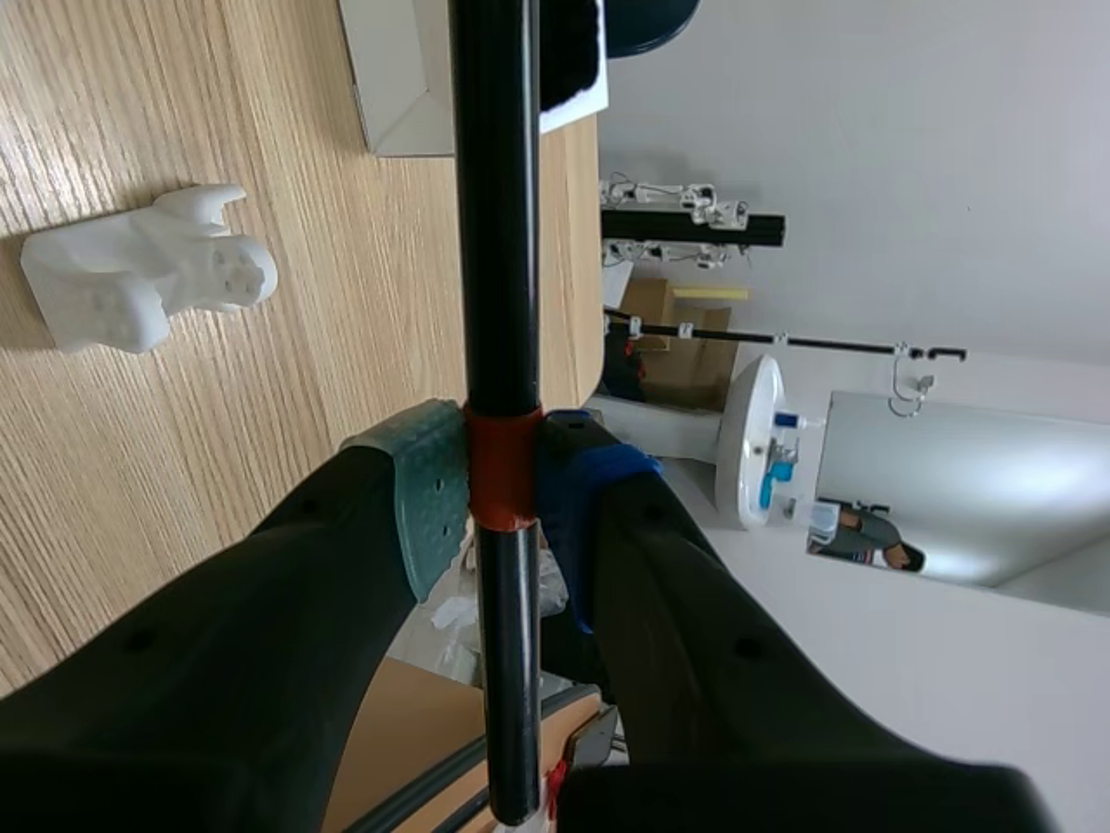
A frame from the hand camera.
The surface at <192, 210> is 2.2 cm above the tabletop.
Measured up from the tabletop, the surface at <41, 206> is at 0.0 cm.
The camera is 25.5 cm above the tabletop.
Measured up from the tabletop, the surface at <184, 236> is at 2.9 cm.
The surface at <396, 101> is 2.6 cm above the tabletop.
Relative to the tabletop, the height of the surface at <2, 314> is 0.0 cm.
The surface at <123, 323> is 5.4 cm above the tabletop.
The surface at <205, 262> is 3.9 cm above the tabletop.
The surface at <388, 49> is 2.5 cm above the tabletop.
